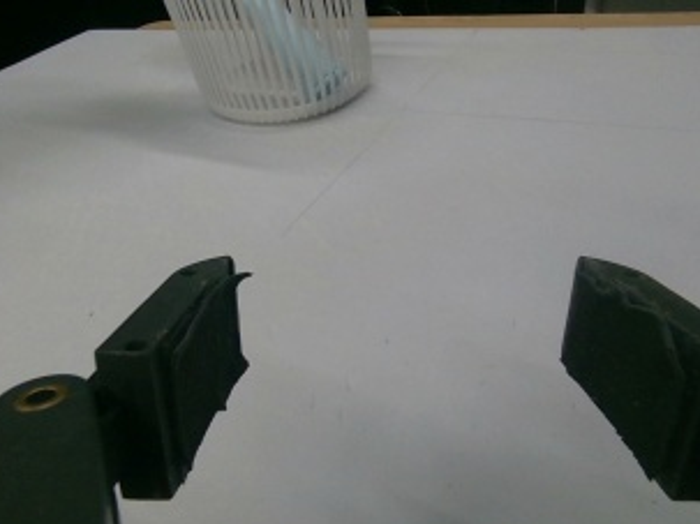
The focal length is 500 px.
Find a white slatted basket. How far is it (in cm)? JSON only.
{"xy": [276, 51], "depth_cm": 29.5}
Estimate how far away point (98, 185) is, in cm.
30.5
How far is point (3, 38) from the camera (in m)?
0.658
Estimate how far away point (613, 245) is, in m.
0.199
